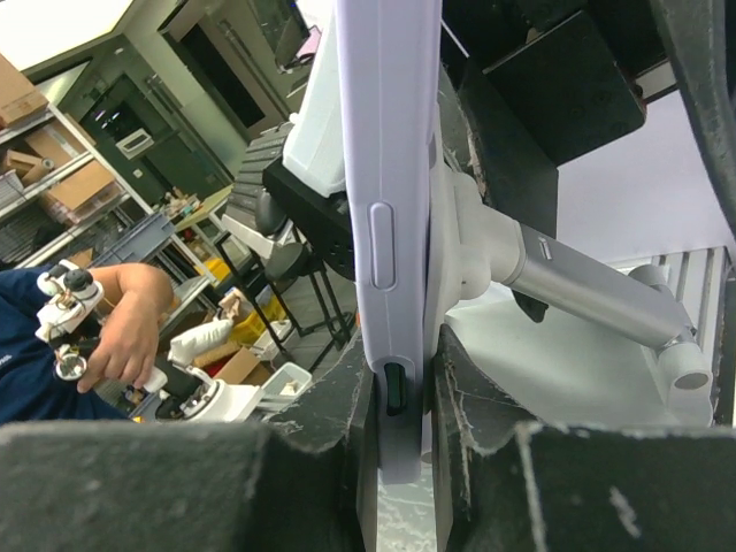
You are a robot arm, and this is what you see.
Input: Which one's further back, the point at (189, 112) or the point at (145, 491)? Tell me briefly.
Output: The point at (189, 112) lies farther out.
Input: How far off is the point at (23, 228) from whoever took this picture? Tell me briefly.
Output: The depth is 2.95 meters.
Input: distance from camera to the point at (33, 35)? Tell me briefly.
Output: The point at (33, 35) sits about 4.17 meters away.
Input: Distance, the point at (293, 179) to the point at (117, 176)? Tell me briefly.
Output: The distance is about 3.21 meters.
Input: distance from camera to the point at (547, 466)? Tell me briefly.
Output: About 0.03 meters.
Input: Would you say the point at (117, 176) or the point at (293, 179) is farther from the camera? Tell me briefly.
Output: The point at (117, 176) is further.
